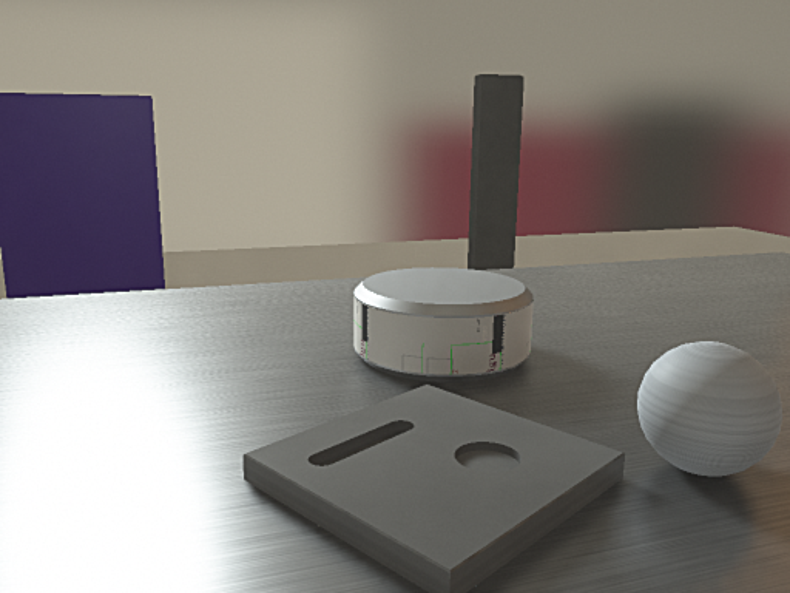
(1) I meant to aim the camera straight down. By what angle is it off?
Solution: Around 76°.
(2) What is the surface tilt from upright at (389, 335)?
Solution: Around 0°.
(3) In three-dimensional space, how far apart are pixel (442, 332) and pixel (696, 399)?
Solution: Around 11 cm.
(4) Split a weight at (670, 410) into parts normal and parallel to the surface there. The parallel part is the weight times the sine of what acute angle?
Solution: Around 78°.
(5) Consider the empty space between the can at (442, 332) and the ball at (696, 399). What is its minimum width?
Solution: Around 8 cm.
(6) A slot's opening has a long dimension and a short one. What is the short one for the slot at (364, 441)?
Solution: Around 1 cm.
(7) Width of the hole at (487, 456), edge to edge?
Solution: Around 2 cm.
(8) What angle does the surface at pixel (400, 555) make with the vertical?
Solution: Around 1°.
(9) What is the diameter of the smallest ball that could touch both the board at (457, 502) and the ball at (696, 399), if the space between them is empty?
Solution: Around 1 cm.
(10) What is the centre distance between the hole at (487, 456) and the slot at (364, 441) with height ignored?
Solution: Around 4 cm.
